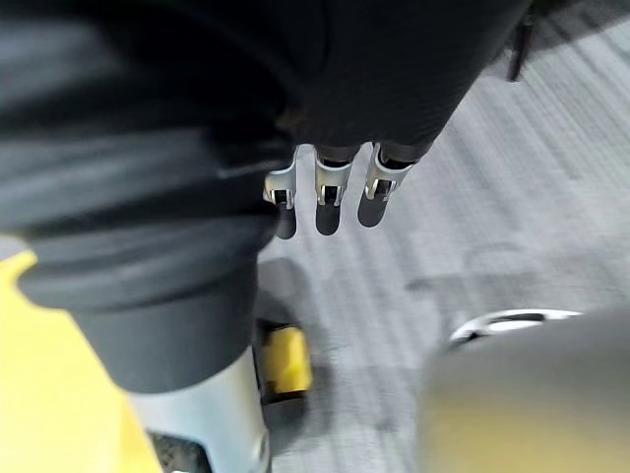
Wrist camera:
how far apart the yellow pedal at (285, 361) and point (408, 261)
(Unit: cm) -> 30.4 cm
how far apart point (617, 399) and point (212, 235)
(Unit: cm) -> 18.4 cm
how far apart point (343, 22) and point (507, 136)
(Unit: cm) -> 67.8 cm
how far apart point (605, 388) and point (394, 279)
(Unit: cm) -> 45.4 cm
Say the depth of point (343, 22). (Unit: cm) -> 4.5 cm
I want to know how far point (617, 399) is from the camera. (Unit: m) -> 0.126 m
